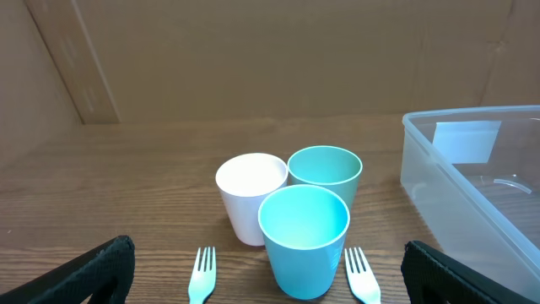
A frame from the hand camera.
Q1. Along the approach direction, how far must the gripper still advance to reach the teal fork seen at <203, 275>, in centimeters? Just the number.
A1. 12.1

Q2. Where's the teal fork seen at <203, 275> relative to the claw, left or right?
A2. left

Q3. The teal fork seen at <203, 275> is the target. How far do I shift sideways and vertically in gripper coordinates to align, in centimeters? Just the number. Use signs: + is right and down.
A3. (-6.7, 15.9)

